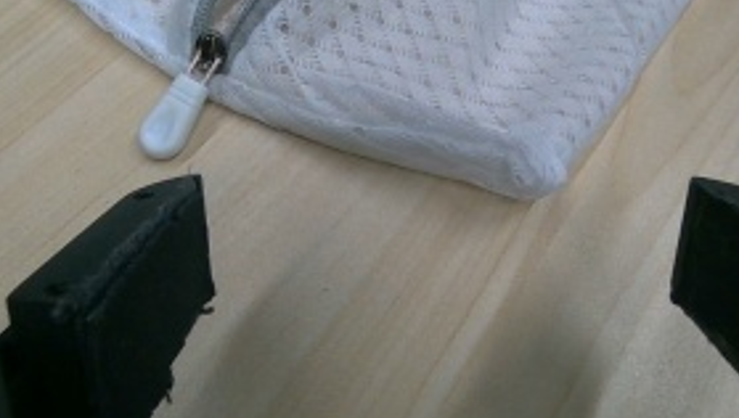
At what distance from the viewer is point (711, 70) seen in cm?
14.7

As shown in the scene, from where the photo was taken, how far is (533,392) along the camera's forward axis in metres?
0.114

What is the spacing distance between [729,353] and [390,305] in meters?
0.061

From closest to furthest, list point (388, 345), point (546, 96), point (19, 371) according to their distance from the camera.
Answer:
point (19, 371)
point (388, 345)
point (546, 96)

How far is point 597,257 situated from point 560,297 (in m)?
0.013

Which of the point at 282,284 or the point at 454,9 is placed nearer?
the point at 282,284

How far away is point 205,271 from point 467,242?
0.190 ft

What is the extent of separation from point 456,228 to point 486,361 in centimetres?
2.9

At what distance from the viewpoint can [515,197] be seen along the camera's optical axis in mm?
127

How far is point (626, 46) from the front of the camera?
14.9 centimetres

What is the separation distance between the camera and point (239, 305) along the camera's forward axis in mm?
119

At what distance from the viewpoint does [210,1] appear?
0.138 m

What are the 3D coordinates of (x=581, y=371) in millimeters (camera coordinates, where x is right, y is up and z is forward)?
(42, -32, 116)

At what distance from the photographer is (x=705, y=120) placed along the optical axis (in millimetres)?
140

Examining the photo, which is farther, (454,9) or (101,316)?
(454,9)

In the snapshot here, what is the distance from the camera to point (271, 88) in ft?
0.442

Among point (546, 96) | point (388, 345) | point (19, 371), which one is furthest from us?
point (546, 96)

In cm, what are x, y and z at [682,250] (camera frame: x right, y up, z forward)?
(5.0, -0.7, 9.1)

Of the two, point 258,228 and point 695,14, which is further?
point 695,14

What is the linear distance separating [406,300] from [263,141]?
0.163 ft

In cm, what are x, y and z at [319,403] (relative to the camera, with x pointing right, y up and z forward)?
(-0.9, -3.7, 11.2)

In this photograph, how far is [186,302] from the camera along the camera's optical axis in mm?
86

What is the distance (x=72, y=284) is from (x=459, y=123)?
0.086 meters
